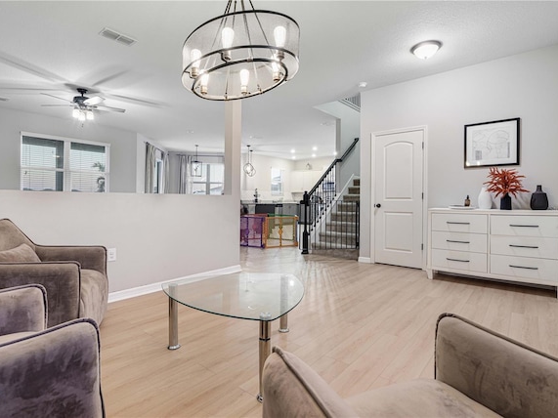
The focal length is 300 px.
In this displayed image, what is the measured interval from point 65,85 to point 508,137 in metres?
6.58

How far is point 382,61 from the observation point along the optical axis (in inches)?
151

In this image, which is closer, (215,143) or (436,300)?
(436,300)

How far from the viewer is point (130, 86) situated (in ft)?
16.1

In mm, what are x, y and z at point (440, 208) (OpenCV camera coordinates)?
(2108, -7, 3922)

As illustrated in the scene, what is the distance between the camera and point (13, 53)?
3.68m

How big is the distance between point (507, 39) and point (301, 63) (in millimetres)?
2312

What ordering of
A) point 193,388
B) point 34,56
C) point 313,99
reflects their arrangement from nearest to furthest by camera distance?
point 193,388
point 34,56
point 313,99

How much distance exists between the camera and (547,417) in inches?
27.7

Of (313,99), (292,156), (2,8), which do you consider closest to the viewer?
(2,8)

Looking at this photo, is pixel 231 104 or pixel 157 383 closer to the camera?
pixel 157 383

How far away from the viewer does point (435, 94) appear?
4.24 m

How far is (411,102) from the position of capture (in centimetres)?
444

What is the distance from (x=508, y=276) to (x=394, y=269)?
1.35 metres

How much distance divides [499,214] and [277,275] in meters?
2.69

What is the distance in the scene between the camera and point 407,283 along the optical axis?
3.60m

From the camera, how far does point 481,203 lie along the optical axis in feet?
12.1

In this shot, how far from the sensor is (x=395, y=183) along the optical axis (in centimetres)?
458

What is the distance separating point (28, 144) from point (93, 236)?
563 centimetres

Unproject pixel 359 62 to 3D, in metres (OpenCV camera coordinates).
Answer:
(1.04, -1.91, 3.87)

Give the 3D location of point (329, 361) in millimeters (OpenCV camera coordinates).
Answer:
(303, 917, 1779)

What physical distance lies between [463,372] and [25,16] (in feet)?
14.5

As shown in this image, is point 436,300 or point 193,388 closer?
point 193,388
